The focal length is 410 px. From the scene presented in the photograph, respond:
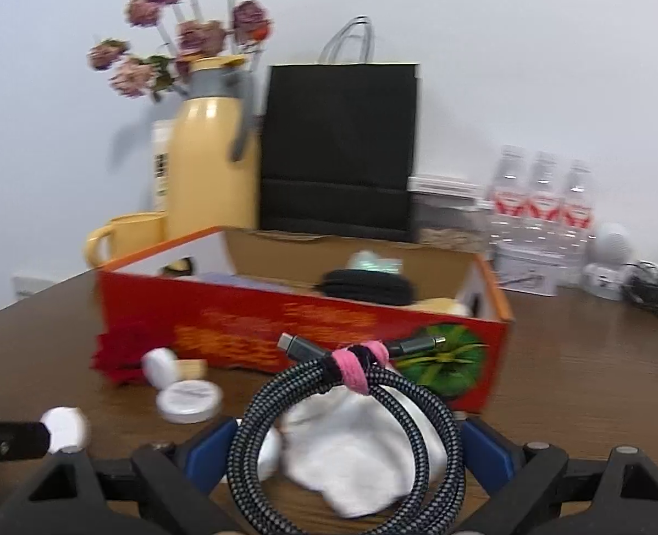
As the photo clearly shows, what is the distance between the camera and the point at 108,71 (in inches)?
32.67

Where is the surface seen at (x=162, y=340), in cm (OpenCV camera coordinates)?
(-13.3, 5.5, 30.3)

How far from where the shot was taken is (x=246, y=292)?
0.914ft

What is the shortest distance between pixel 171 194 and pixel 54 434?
0.431 m

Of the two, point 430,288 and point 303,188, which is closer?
point 430,288

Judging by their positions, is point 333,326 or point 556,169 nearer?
point 333,326

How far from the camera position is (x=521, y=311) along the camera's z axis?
1.602ft

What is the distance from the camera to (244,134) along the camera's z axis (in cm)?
51.4

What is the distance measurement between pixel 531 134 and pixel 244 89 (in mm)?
486

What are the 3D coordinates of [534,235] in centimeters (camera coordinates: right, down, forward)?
(34.4, -6.3, 63.0)

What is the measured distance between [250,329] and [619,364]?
14.65 inches

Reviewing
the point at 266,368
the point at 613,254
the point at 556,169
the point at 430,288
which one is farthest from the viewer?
the point at 556,169

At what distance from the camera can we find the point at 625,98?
567 millimetres

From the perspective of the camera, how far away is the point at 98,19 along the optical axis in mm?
803

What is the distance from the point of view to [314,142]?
64.3 centimetres

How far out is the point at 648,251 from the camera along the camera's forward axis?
2.017ft

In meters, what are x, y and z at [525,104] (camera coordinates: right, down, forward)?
(0.342, -0.303, 0.630)

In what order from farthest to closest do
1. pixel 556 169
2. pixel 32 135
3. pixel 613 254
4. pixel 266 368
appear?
pixel 32 135 → pixel 556 169 → pixel 613 254 → pixel 266 368

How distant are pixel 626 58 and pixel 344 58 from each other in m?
0.543

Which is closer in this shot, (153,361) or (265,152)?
(153,361)

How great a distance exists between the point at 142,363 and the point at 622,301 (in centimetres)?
72.0

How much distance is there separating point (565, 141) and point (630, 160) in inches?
5.42

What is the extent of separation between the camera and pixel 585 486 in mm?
70
